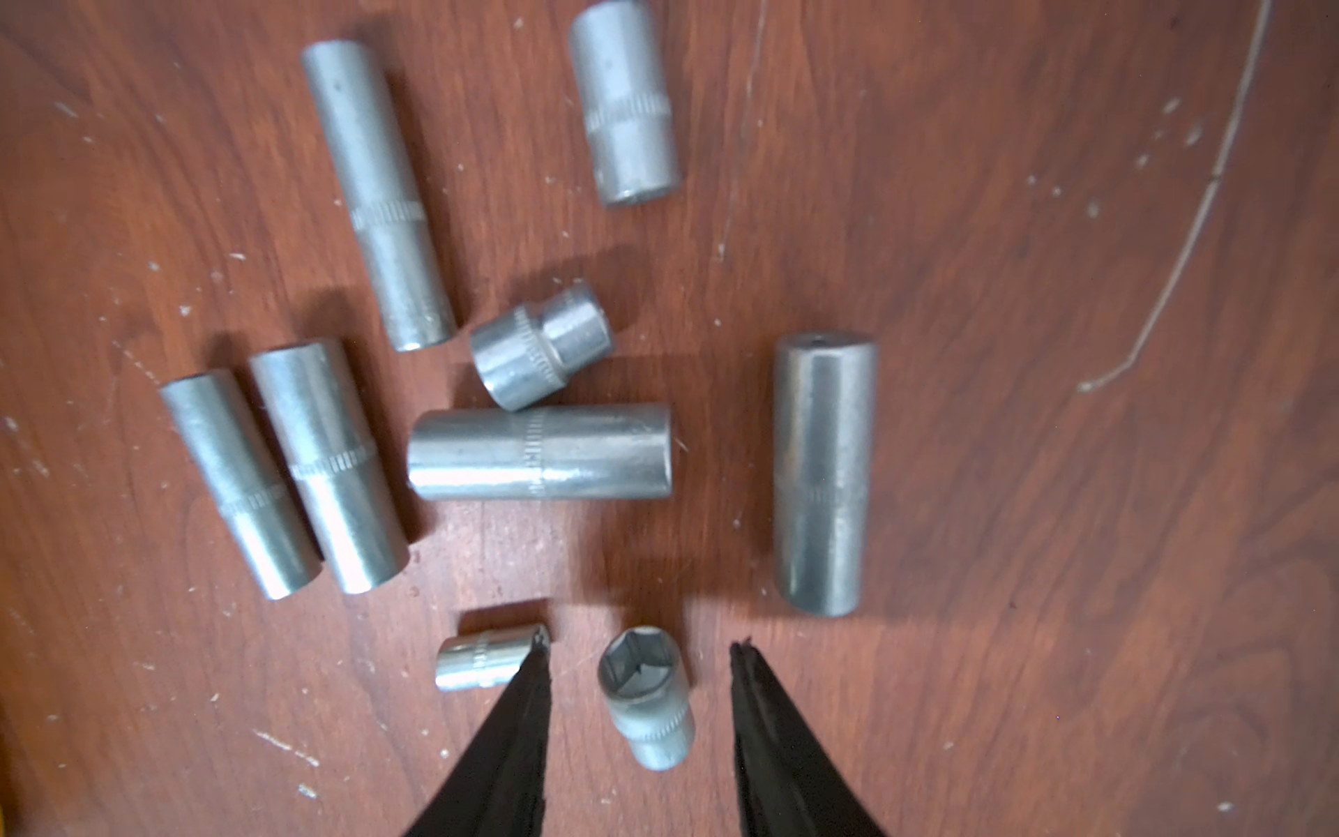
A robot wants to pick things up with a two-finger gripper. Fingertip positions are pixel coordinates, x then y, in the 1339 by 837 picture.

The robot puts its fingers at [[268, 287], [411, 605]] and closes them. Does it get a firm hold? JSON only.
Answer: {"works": true}

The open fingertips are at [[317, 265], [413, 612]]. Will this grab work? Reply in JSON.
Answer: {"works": true}

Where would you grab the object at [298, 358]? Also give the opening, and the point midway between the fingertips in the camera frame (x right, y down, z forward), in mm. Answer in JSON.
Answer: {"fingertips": [[268, 303], [420, 592]], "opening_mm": 63, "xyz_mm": [-63, 9, 98]}

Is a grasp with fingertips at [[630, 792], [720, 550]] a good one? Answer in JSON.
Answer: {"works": true}

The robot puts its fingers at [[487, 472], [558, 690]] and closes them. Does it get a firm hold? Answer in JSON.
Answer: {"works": false, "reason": "misses"}

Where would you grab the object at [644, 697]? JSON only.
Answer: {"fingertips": [[580, 699], [742, 654]]}

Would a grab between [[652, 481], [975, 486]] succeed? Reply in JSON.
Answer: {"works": false, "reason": "blocked"}

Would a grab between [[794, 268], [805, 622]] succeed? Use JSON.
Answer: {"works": true}

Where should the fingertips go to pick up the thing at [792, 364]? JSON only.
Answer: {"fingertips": [[718, 462], [909, 460]]}

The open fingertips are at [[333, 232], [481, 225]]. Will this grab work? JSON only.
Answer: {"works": true}

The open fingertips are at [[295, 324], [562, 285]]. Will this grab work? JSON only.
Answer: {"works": false, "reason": "blocked"}

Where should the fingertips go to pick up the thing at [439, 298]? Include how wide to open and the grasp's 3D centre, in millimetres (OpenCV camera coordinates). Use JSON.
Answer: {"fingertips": [[315, 230], [489, 190]], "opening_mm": 34, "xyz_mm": [-45, -34, 84]}

